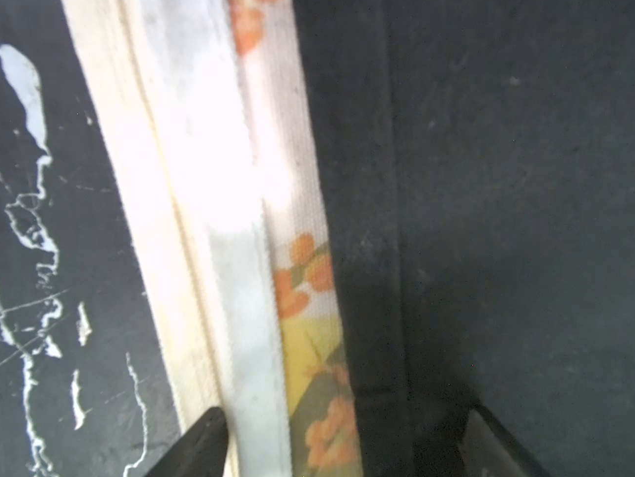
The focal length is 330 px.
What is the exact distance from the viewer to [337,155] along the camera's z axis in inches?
3.28

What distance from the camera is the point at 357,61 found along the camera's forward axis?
7.9cm

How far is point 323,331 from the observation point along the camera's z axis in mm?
90

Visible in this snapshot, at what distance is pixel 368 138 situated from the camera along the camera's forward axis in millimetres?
82

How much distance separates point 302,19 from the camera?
0.078m

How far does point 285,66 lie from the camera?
8.0 cm

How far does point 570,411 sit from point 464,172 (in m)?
0.072

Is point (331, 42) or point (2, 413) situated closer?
point (331, 42)

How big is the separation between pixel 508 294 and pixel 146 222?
0.099 m

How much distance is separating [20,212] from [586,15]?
0.489ft

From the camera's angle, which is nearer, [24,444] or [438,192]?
[438,192]

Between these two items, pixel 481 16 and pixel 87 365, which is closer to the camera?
pixel 481 16

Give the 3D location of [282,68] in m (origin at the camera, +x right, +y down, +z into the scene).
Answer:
(-0.008, -0.038, 0.080)

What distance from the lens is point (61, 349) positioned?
10.0 centimetres

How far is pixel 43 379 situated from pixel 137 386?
0.028 m

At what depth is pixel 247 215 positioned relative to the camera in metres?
0.085

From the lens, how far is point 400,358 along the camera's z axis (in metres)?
0.090

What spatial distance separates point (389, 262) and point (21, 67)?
10.4 cm

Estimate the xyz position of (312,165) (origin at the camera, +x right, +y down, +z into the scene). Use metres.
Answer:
(-0.001, -0.017, 0.084)

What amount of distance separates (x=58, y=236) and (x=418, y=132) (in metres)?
0.099

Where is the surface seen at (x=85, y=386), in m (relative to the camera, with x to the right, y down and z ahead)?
(-0.065, 0.040, 0.101)
